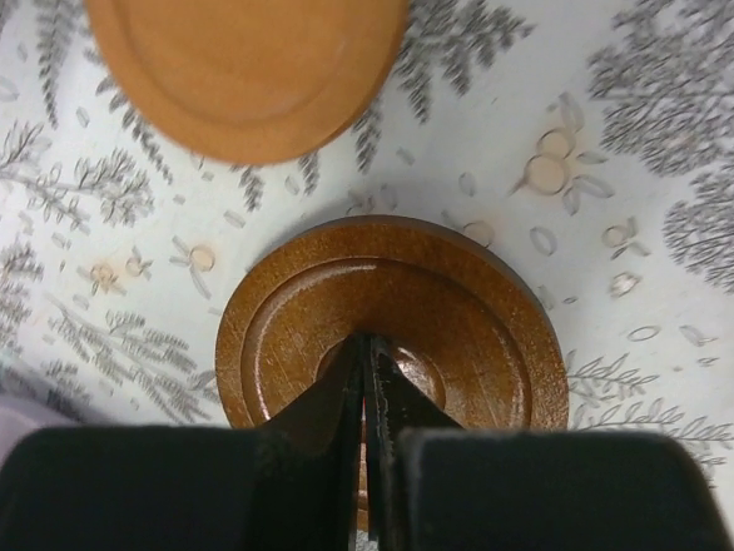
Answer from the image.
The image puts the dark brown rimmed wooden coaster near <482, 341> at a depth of 13.7 centimeters.
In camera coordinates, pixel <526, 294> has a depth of 13.2 centimeters.
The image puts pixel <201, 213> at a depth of 15.5 centimeters.
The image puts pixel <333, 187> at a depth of 14.2 centimeters.
